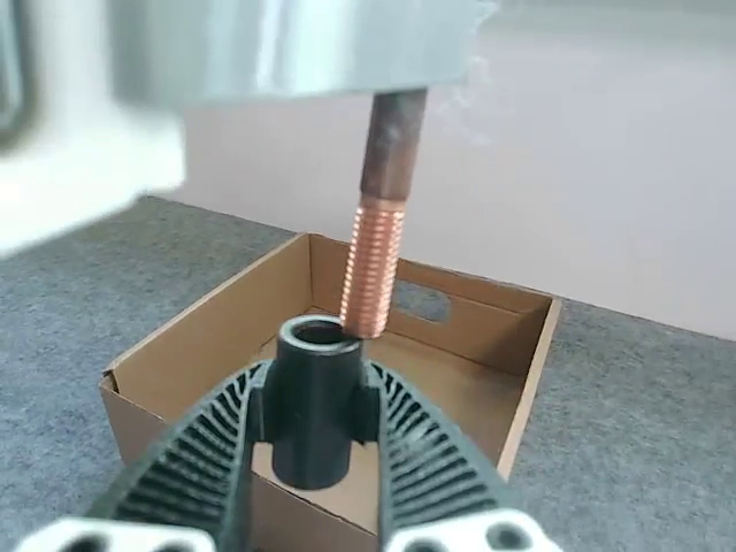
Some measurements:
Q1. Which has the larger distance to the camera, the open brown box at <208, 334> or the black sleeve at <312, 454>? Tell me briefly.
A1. Probably the open brown box.

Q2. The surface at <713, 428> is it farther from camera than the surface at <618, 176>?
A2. no

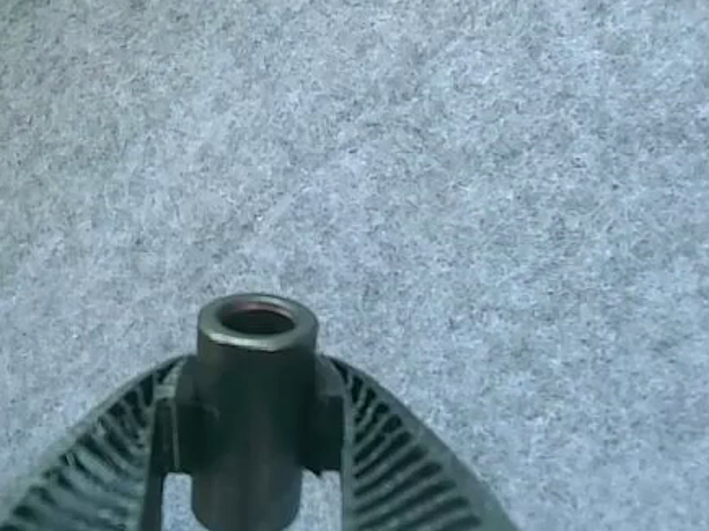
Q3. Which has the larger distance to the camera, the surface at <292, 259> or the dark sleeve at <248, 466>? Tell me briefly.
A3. Probably the surface at <292, 259>.

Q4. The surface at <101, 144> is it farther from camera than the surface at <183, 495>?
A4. yes

